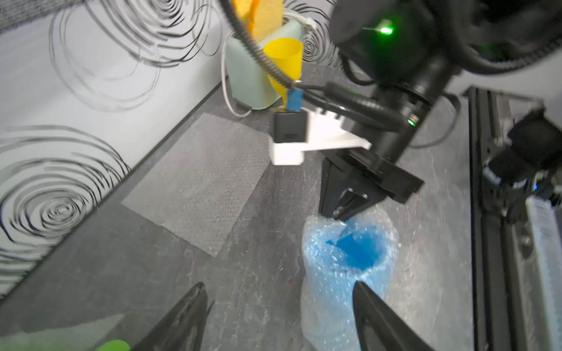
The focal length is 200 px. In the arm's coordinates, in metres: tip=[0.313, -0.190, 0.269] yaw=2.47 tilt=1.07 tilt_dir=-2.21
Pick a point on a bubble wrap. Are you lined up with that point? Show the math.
Bubble wrap: at (328, 265)
Going straight down, the gripper lands at: (287, 310)
Error right in the image ≈ 0.042 m
Error up in the image ≈ 0.029 m
Image right, in the arm's axes = (cos(yaw), sin(yaw)) = (cos(2.47), sin(2.47)) = (-0.783, 0.622)
Image up, in the arm's axes = (-sin(yaw), cos(yaw)) = (-0.622, -0.783)
Move = error right × image right + error up × image up = 0.042 × (-0.783, 0.622) + 0.029 × (-0.622, -0.783) = (-0.051, 0.003) m
Goal = tip + move = (0.313, -0.190) + (-0.051, 0.003) = (0.262, -0.187) m
Length of the move = √((-0.051)² + 0.003²) = 0.051 m
Lined up (within 0.02 m)? 0.051 ≥ 0.02, so no
